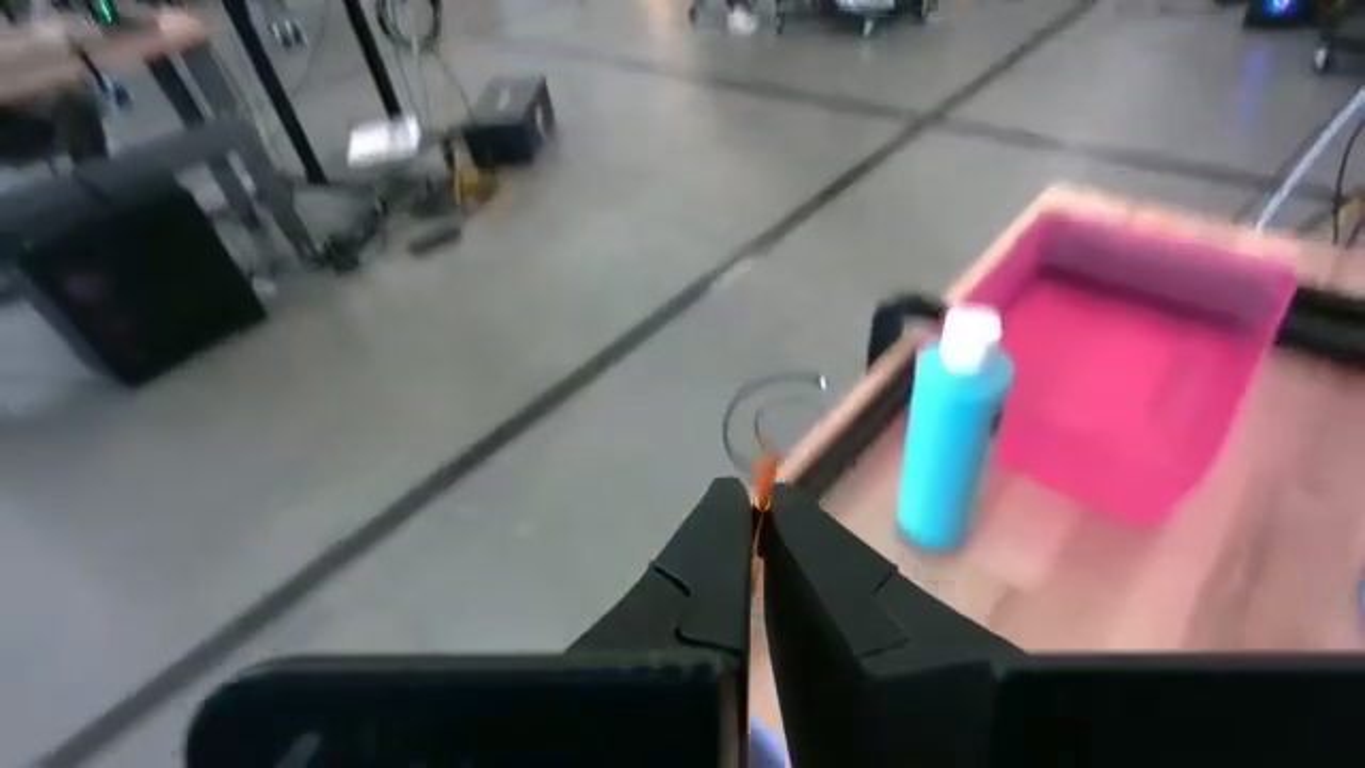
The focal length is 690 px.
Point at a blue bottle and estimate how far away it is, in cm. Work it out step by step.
Position in the image: (965, 370)
Opposite edges: (910, 414), (992, 437)
Apparent size = sqrt((992 - 910)**2 + (437 - 414)**2) = 85 px
Physical size ~ 4.4 cm
Depth = focal length * physical size / apparent size = 690 * 4.4 / 85 = 35.7 cm
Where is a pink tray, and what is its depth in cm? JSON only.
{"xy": [1144, 312], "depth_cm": 58.0}
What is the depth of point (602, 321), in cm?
210.7
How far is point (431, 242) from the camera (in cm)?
258.9
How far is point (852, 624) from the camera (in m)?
0.063
